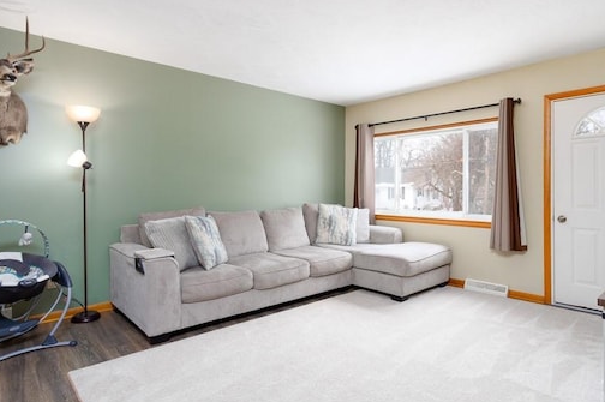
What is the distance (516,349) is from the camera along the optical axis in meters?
2.63

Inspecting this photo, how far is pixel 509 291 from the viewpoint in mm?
3957

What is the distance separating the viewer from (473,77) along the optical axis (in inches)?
164

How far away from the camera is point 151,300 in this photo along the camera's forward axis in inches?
112

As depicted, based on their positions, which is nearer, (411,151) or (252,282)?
(252,282)

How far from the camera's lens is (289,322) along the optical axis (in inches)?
130

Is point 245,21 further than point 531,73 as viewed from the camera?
No

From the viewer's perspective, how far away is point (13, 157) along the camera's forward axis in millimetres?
3187

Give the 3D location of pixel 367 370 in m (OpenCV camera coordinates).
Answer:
(0.43, 1.10, 2.39)

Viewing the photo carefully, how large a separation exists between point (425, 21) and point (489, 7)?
451 mm

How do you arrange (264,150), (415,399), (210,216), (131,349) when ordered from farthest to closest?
1. (264,150)
2. (210,216)
3. (131,349)
4. (415,399)

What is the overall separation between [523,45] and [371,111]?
2.44 meters

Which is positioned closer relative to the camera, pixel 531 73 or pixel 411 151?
pixel 531 73

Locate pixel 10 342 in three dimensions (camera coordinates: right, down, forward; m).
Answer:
(-2.24, 1.08, 2.92)

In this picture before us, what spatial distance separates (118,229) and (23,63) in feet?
5.35

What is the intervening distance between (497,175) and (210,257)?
3.13 metres

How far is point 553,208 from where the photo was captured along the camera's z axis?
12.0 feet

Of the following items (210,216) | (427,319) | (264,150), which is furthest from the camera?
(264,150)

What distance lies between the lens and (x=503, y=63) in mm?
3701

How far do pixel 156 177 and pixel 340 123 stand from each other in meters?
3.02

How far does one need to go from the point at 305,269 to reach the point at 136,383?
186 centimetres

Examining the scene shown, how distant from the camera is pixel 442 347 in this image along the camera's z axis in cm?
270

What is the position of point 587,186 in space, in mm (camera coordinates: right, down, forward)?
(2782, -143, 3434)
